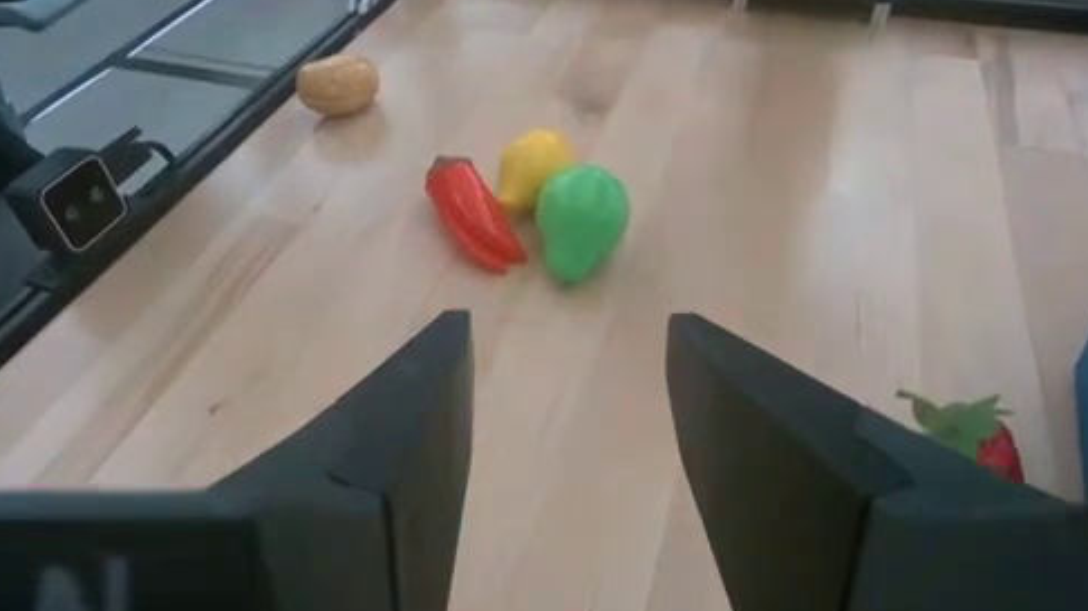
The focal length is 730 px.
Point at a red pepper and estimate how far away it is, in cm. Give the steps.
Location: (464, 200)
Edges: (447, 227), (496, 201)
Apparent span = √((496 - 447)² + (227 - 201)²) = 55 px
Physical span ≈ 3.1 cm
Distance = focal length × physical span / apparent span = 730 × 3.1 / 55 = 41.1 cm
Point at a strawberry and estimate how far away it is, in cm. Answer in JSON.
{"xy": [963, 424], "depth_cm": 28.1}
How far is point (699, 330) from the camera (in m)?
0.099
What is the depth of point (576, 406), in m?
0.328
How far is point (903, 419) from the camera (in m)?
0.312
